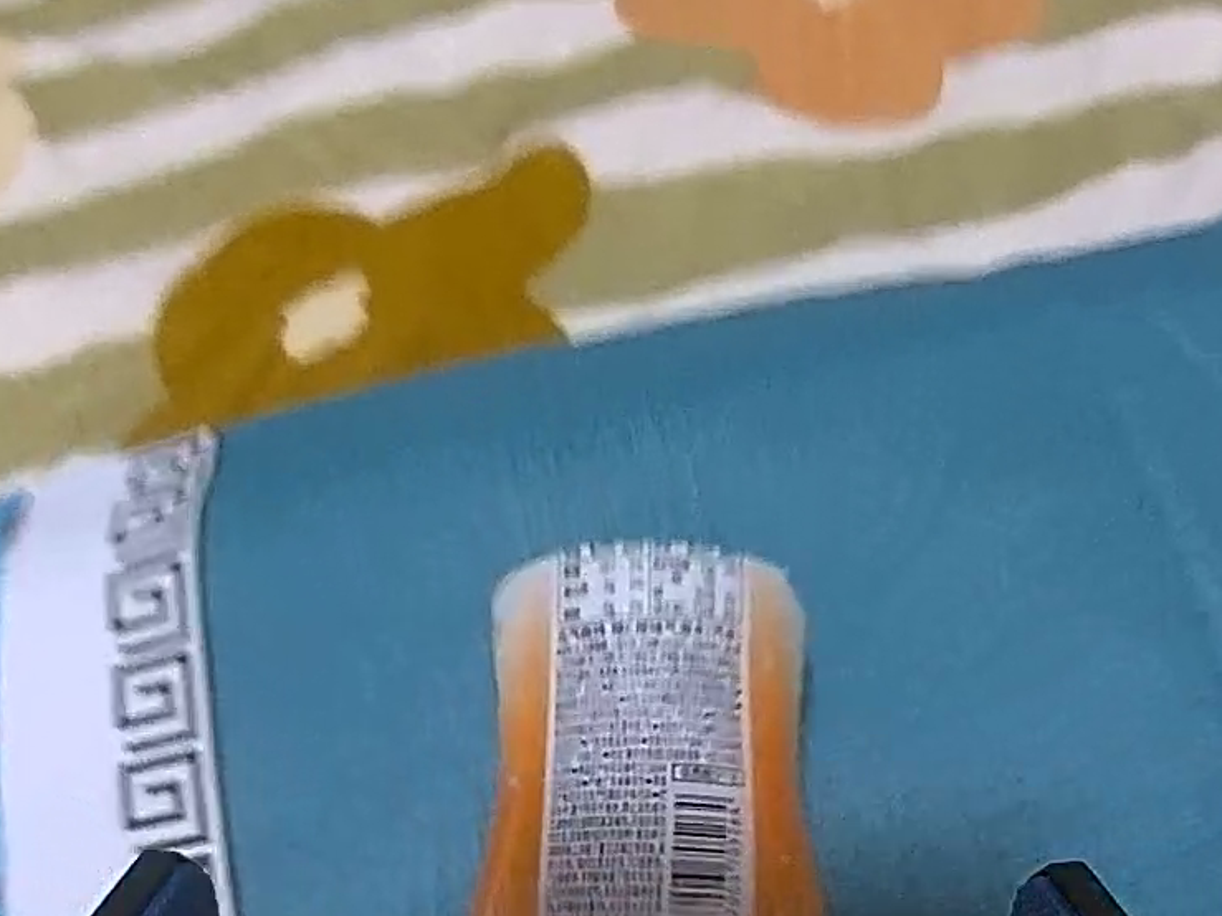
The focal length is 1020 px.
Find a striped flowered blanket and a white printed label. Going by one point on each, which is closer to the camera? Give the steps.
Striped flowered blanket: pixel (576, 37), depth: about 57.3 cm
White printed label: pixel (649, 865), depth: about 14.3 cm
Compare the depths: 14.3 < 57.3
Closer to the camera: white printed label
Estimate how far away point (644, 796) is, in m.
0.150
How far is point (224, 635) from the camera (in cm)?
22.8
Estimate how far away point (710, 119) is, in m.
0.533
